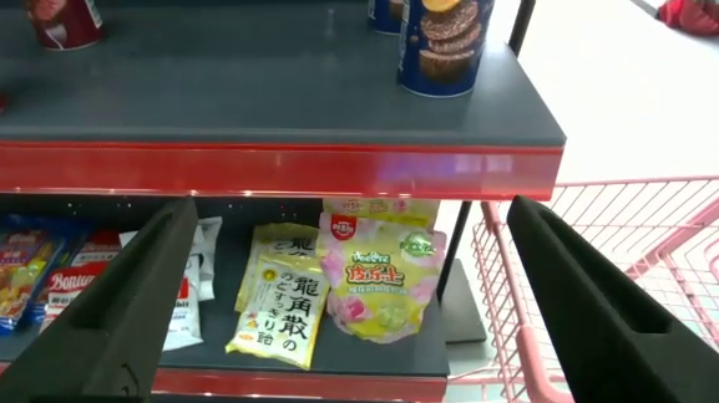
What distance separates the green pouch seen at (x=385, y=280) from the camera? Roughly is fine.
57 cm.
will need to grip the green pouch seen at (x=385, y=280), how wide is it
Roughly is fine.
15 cm.
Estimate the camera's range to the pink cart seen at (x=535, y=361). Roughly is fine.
39 cm.
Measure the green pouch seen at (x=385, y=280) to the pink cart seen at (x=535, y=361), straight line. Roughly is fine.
22 cm.
